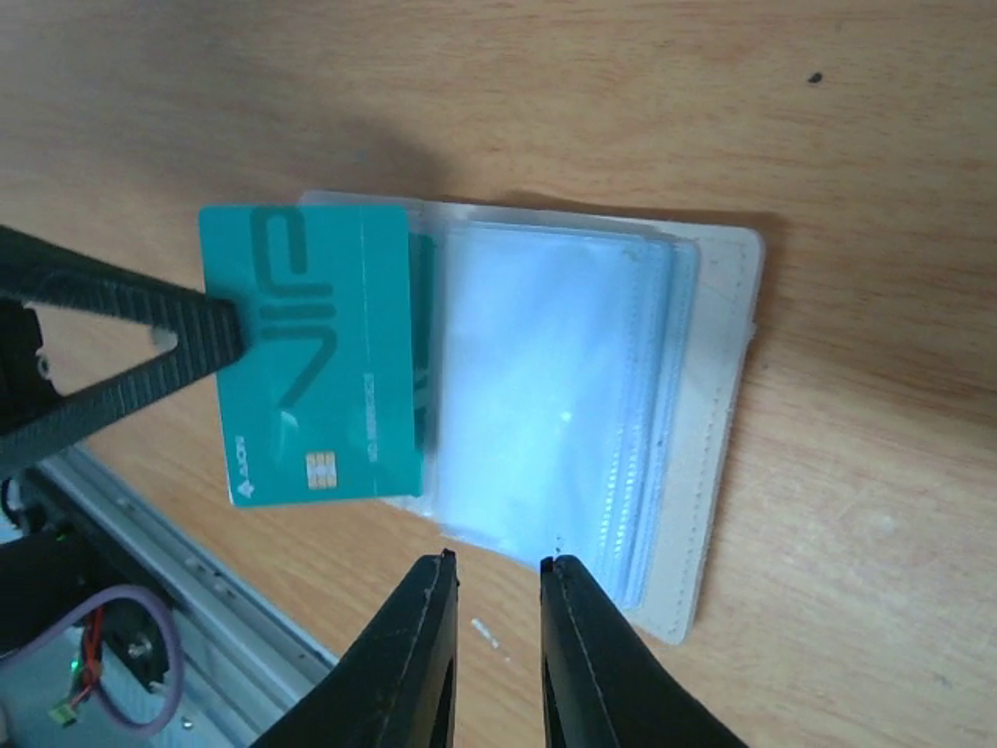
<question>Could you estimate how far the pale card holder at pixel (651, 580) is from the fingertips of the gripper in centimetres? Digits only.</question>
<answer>7.5</answer>
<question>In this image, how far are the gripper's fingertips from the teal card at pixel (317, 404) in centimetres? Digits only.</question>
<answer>9.6</answer>
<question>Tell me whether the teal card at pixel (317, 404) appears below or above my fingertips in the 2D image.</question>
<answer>above</answer>
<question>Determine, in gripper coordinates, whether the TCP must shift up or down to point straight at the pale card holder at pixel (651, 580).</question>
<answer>down</answer>
